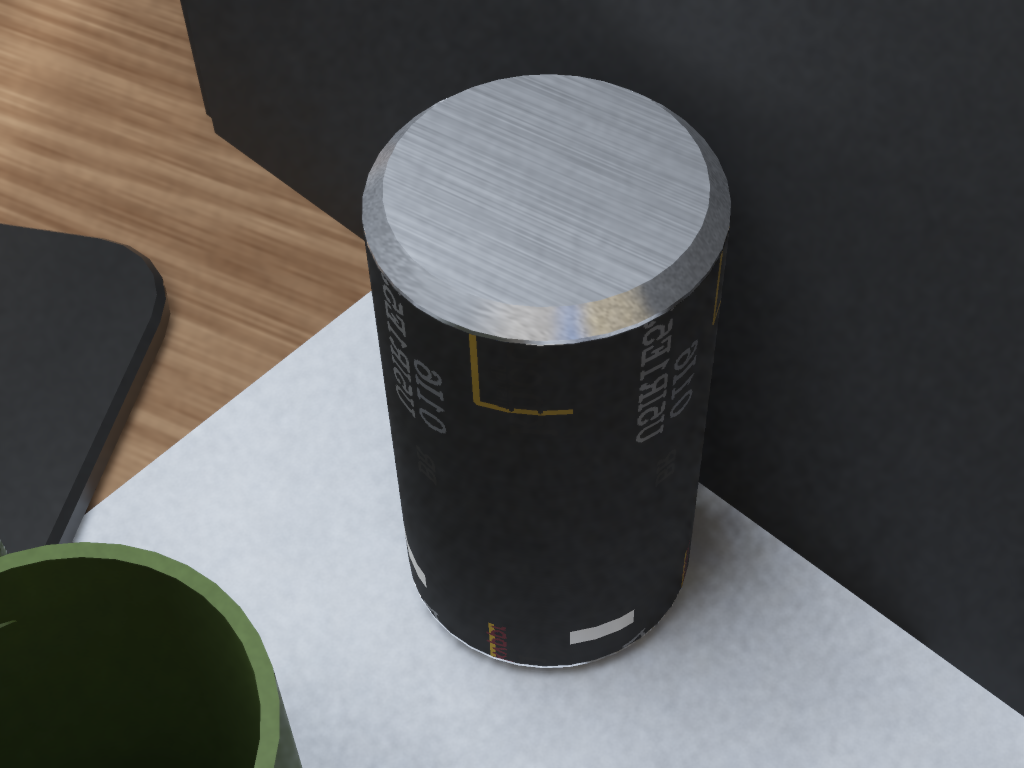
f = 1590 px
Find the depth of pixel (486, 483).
~0.301 metres
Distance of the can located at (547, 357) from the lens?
~0.268 metres
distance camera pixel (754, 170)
~0.302 metres
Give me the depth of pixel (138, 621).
~0.283 metres
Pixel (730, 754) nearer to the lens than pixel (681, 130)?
No
